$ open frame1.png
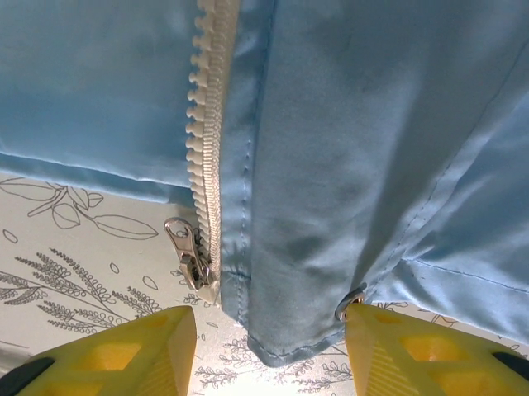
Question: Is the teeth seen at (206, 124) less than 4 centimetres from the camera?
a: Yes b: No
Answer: b

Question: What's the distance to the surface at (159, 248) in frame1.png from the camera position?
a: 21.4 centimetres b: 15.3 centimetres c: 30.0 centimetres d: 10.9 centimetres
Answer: d

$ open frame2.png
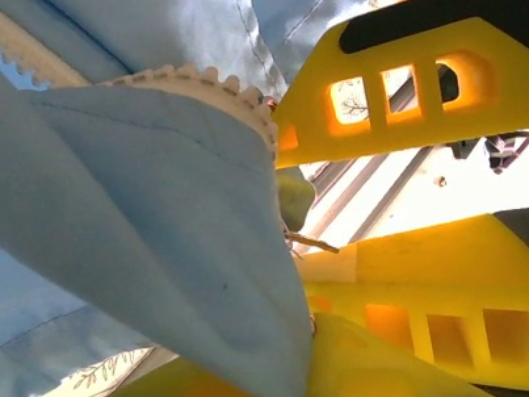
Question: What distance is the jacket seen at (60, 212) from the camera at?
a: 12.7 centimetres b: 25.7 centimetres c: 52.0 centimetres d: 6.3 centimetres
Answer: d

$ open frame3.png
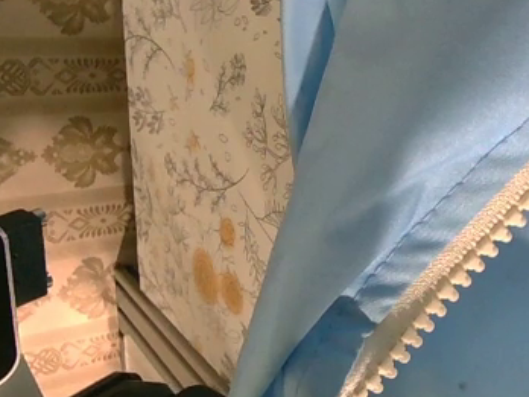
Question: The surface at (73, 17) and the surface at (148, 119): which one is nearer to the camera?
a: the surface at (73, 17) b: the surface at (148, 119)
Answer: b

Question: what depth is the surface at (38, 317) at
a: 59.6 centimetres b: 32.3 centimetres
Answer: a

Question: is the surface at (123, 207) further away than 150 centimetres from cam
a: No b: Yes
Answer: a

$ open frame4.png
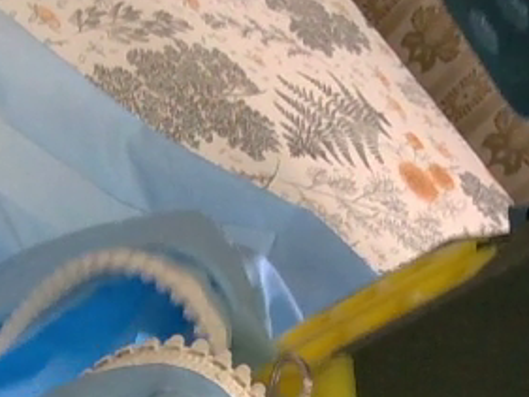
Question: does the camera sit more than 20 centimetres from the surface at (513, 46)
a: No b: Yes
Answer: a

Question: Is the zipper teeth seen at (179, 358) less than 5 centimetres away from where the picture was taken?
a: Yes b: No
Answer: b

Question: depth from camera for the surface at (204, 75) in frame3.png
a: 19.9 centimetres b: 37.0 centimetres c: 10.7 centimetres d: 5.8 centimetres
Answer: b

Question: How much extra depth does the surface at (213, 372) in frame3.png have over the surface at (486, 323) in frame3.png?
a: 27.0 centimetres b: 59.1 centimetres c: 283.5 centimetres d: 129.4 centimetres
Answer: a

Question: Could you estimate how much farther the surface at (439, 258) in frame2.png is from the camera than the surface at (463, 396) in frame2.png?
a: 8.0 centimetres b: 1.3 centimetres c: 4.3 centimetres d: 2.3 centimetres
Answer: c

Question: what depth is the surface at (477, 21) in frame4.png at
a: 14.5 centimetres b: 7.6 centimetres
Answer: a

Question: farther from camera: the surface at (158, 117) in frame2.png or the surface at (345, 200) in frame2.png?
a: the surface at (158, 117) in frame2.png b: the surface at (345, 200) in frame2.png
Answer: b

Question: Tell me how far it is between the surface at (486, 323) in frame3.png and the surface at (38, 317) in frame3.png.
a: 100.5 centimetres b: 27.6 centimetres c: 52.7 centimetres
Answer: c

